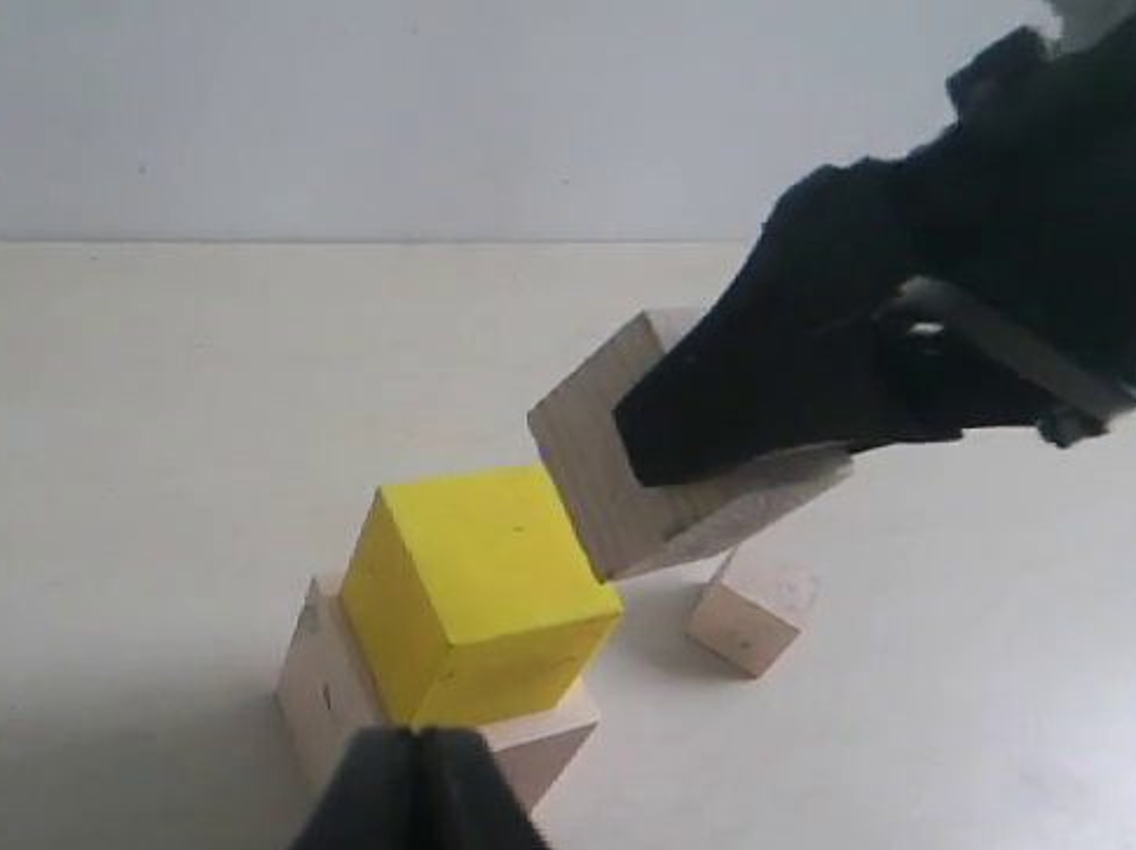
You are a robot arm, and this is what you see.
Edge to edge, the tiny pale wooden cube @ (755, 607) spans 4.2 cm.
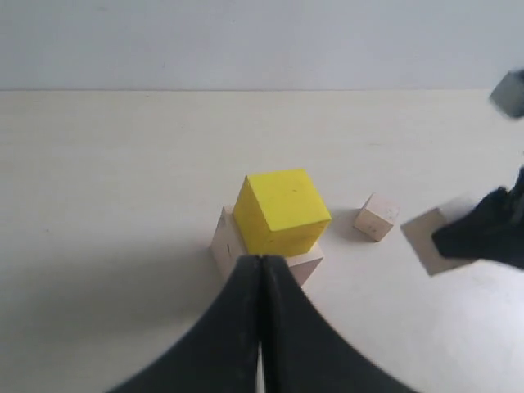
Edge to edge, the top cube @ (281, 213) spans 8.8 cm.
